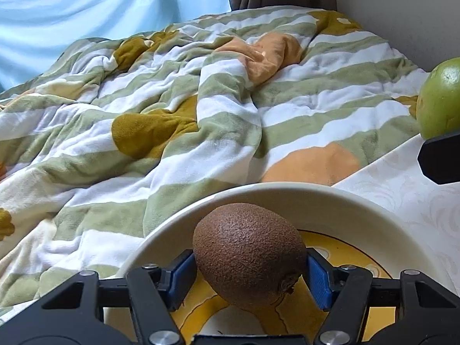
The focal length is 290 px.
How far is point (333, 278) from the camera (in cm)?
9.9
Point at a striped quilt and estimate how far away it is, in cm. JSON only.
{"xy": [56, 178], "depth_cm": 45.5}
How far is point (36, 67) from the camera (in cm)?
92.4
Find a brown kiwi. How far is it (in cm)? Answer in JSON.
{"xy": [250, 253], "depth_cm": 11.9}
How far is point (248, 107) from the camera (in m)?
0.532
